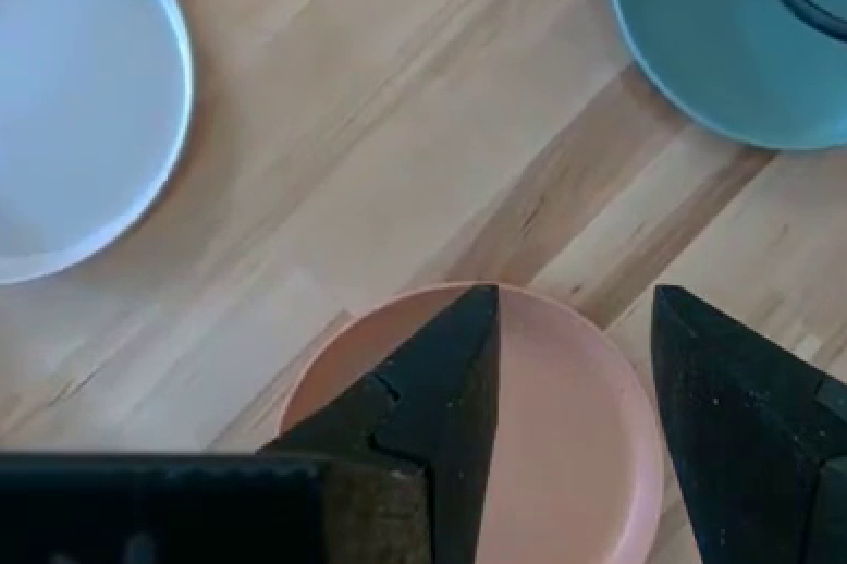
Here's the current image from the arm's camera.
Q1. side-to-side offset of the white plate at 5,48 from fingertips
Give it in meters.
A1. Estimate: 0.261 meters left.

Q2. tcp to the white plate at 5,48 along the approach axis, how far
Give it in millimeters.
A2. 245 millimeters or so.

